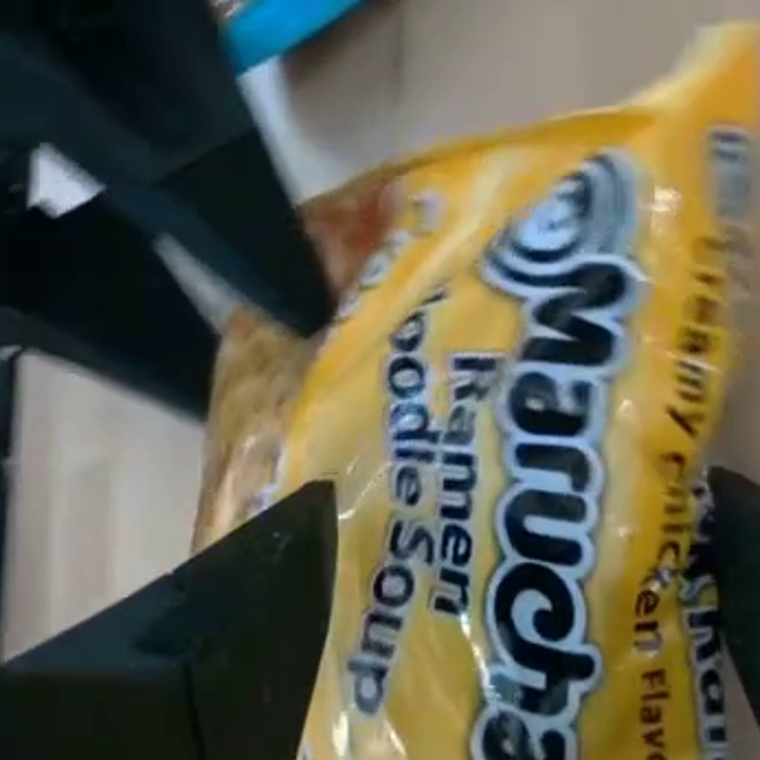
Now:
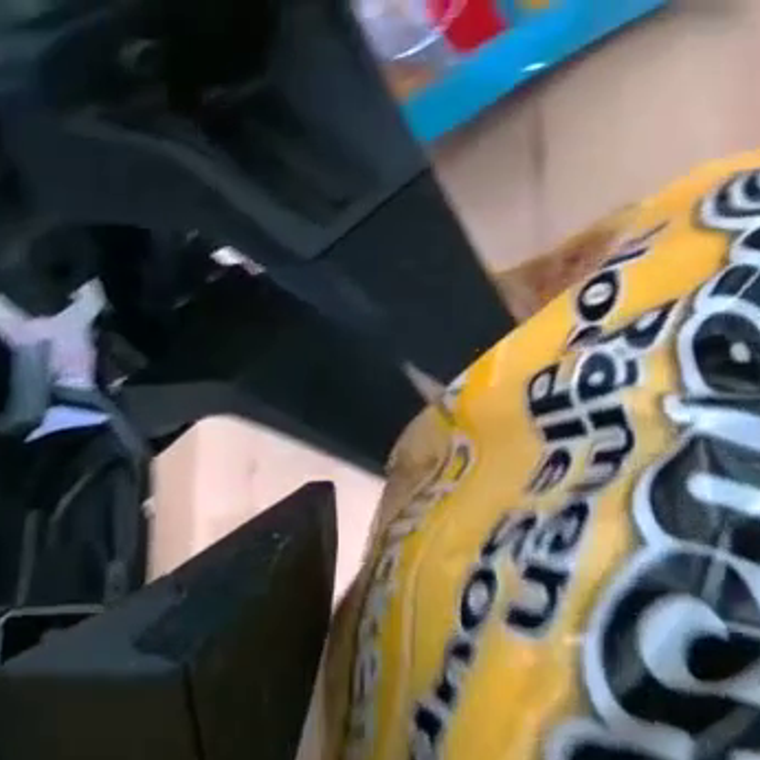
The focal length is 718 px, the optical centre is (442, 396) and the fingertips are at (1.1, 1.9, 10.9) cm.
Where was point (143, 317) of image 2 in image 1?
out of view
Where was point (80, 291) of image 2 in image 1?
out of view
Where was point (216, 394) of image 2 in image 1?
[9, 324]
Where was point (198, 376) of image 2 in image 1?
out of view
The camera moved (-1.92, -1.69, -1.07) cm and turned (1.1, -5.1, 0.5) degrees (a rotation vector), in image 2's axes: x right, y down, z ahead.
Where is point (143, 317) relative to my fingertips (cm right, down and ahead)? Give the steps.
Match in image 1: out of view, so can't triangulate
Depth by eye ≈ 16.2 cm
Right of the camera = (x - centre x) * depth / focal length = (143 - 442) * 16.2 / 718 = -6.7 cm
Down from the camera = (y - centre y) * depth / focal length = (317 - 396) * 16.2 / 718 = -1.8 cm
From the fingertips = (right, down, depth) - fingertips = (-6.7, -1.8, 16.2) - (1.1, 1.9, 10.9) = (-7.8, -3.7, 5.3) cm
Between the fingers? no
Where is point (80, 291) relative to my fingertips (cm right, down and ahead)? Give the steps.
Match in image 1: out of view, so can't triangulate
Depth by eye ≈ 15.6 cm
Right of the camera = (x - centre x) * depth / focal length = (80 - 442) * 15.6 / 718 = -7.9 cm
Down from the camera = (y - centre y) * depth / focal length = (291 - 396) * 15.6 / 718 = -2.3 cm
From the fingertips = (right, down, depth) - fingertips = (-7.9, -2.3, 15.6) - (1.1, 1.9, 10.9) = (-9.0, -4.2, 4.7) cm
Between the fingers? no
